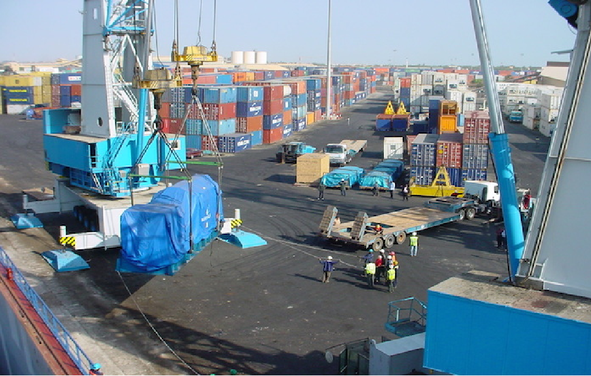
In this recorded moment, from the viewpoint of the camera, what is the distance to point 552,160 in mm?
12547

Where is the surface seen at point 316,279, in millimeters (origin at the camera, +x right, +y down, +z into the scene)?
(784, 3387, 23047)

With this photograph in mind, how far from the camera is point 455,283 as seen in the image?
13.0 meters

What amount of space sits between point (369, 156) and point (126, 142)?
107 feet

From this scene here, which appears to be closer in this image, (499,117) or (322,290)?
(499,117)

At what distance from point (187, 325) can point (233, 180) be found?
24.7 metres

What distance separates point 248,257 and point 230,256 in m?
0.79

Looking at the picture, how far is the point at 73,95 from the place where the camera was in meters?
77.3

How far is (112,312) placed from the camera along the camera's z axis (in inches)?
773

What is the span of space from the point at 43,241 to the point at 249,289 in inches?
443

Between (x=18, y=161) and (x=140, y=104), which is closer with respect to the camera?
(x=140, y=104)

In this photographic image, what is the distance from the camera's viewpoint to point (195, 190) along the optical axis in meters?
19.1

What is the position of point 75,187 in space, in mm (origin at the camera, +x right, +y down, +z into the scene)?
(-10054, -13, 28219)

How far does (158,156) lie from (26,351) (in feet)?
37.7

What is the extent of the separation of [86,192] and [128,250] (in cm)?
1103

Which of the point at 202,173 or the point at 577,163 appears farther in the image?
the point at 202,173

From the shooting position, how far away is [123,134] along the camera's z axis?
25719 mm

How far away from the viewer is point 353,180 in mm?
40719

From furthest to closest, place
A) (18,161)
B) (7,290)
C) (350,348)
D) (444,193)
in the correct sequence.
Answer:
(18,161) > (444,193) > (7,290) > (350,348)

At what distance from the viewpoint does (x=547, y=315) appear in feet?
36.3

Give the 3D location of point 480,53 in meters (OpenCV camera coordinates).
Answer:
(4.25, -3.08, 14.19)

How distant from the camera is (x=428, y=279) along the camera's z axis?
23.1 m

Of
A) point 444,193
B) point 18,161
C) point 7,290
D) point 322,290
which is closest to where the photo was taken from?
point 7,290
